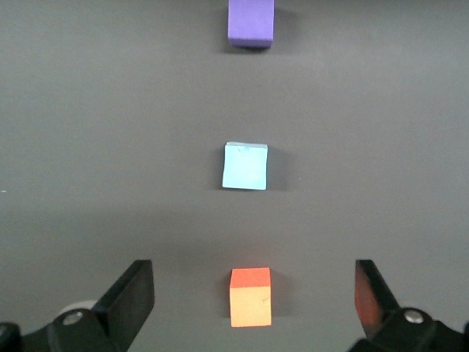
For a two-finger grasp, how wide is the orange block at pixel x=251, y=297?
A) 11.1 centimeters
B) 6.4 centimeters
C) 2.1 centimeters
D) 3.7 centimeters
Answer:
B
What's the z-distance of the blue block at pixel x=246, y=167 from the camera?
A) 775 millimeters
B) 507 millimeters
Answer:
B
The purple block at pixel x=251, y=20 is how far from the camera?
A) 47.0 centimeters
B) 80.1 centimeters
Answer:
A
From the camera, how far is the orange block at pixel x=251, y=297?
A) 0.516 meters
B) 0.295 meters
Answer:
A
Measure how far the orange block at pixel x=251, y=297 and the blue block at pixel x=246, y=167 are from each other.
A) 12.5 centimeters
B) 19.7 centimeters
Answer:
B
